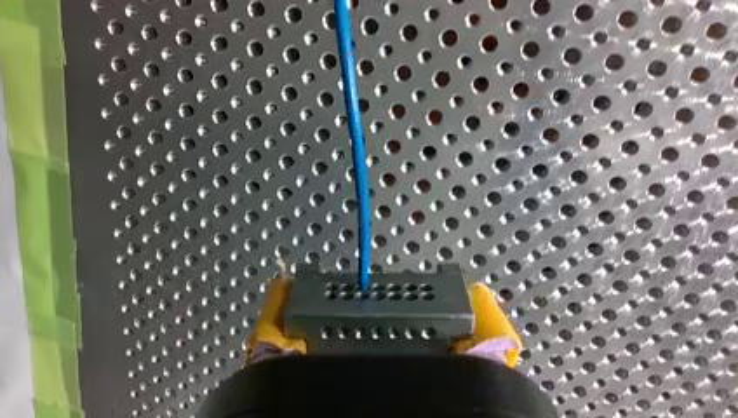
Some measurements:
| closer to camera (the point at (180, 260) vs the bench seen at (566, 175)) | The bench seen at (566, 175) |
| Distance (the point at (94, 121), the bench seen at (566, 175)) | 10.8 inches |
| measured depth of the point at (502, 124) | 10.9 inches |
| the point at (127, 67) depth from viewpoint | 11.7 inches |
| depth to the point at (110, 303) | 14.7 inches |
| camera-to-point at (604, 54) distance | 10.0 inches |
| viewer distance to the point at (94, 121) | 12.4 inches |
